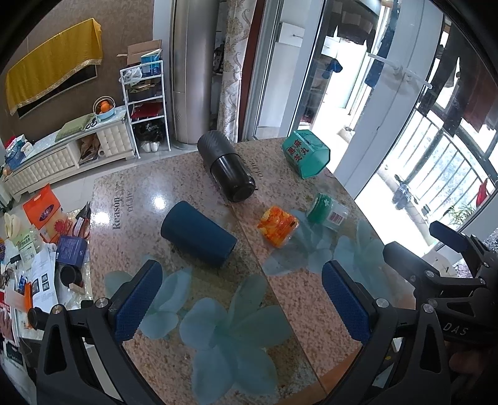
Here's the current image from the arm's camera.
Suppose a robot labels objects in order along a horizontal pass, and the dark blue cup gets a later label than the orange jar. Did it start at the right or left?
right
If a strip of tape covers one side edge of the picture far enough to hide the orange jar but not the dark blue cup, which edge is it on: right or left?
right
